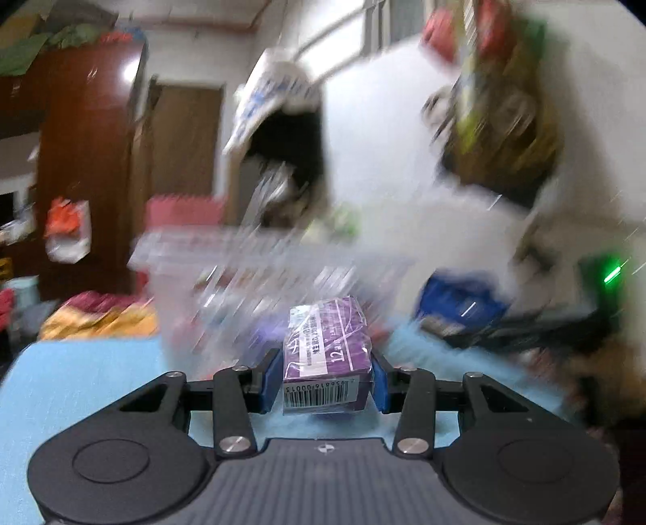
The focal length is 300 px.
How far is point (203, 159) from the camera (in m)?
2.50
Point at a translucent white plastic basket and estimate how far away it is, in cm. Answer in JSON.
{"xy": [223, 286], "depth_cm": 22.7}
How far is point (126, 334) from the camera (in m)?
0.81
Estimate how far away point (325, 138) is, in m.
1.36
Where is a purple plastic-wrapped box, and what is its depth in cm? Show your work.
Location: (326, 349)
Edge pixels: (284, 355), (369, 354)
Size in pixels = sqrt((369 - 284)^2 + (355 - 354)^2) = 85 px
True size ≈ 4.2 cm
Distance from the camera = focal length * true size / size in pixels = 300 * 4.2 / 85 = 14.8 cm
